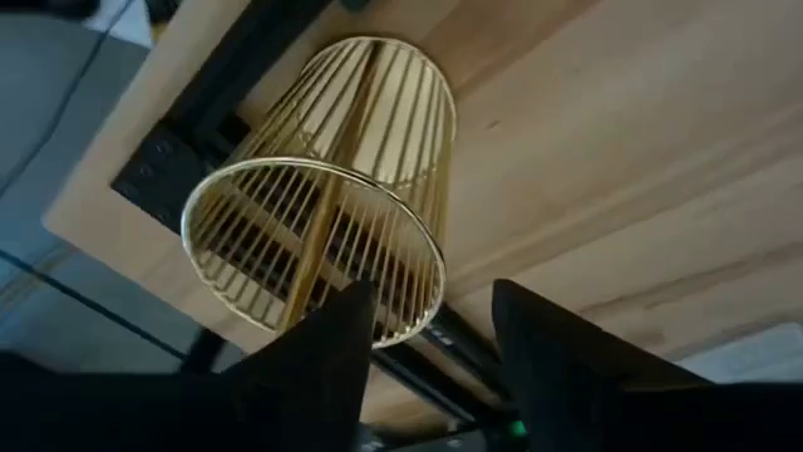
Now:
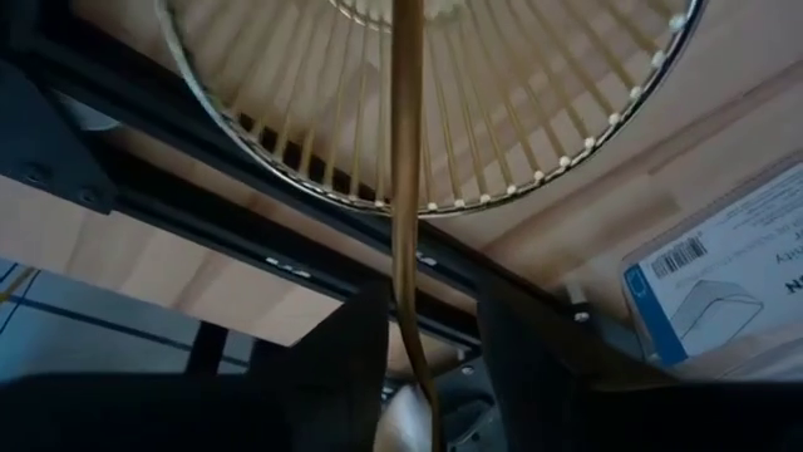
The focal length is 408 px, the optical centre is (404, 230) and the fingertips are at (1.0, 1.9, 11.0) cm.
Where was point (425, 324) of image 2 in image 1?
[426, 390]
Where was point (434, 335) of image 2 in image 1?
[431, 402]
